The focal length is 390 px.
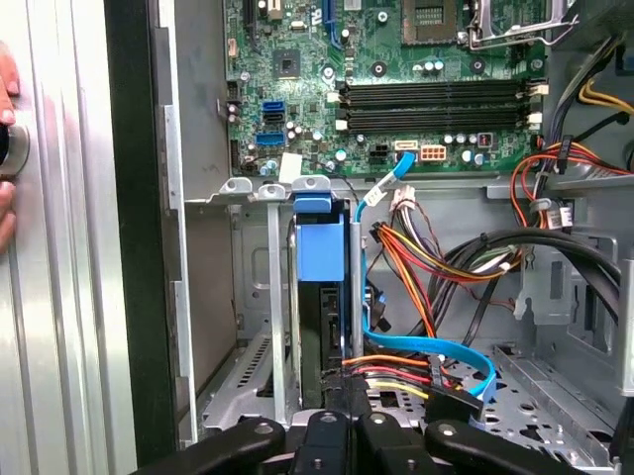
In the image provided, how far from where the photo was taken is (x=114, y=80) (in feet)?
0.536

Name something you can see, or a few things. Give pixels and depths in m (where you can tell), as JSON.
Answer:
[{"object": "blue flat cable", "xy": [426, 346]}, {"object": "motherboard", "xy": [396, 80], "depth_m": 0.307}, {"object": "grey metal cage", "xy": [272, 328]}, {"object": "disk", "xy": [319, 298], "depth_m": 0.188}]

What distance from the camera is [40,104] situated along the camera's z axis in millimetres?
347

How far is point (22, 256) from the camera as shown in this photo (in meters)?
0.361

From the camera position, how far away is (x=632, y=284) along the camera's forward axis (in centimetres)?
16.8

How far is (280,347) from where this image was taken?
0.626 feet

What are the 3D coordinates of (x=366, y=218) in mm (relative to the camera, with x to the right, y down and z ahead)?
(42, -20, 332)

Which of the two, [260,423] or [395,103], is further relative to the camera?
[395,103]

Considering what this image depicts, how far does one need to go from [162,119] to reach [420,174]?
0.207 meters

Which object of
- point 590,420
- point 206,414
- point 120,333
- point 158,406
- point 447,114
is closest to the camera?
point 158,406

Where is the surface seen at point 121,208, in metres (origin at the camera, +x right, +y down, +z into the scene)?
(-0.084, -0.015, 0.168)

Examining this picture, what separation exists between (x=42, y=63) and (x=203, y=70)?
7.16 inches

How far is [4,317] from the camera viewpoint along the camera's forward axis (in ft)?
1.210

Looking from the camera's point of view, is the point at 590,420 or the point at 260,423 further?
the point at 590,420

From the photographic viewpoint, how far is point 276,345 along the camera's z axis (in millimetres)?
190

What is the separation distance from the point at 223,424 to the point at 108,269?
0.741 feet

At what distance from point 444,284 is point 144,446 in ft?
0.676

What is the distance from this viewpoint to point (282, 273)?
0.615 ft
